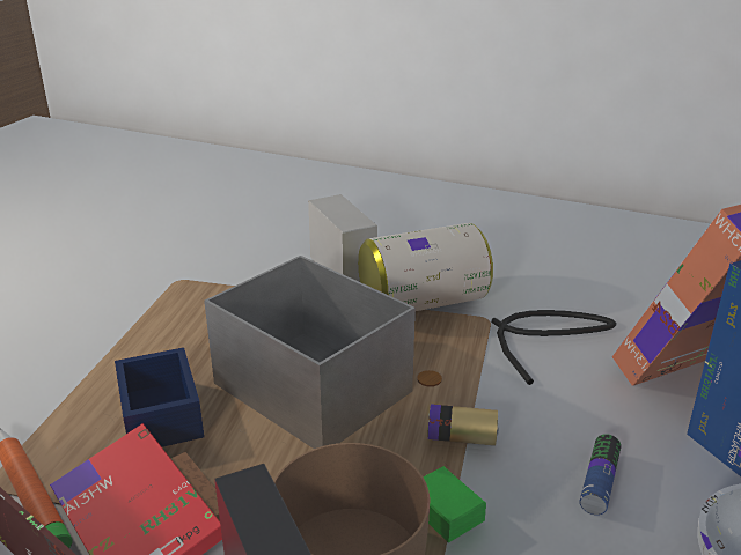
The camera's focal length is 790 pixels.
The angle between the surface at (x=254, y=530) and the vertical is 90°.
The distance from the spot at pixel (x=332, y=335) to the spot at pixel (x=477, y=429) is 16.9 centimetres.
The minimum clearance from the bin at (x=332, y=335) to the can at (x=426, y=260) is 5.0 centimetres.
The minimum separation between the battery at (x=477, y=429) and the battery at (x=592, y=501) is 6.6 centimetres.
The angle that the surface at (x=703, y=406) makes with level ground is 90°.
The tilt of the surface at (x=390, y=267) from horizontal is 49°.
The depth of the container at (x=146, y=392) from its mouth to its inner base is 2.9 centimetres.
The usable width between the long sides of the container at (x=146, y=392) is 4.3 centimetres.
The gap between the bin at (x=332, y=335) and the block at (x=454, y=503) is 7.7 centimetres.
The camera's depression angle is 29°.
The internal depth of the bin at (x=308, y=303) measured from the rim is 7.8 centimetres.
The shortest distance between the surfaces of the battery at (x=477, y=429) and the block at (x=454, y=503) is 3.8 centimetres.
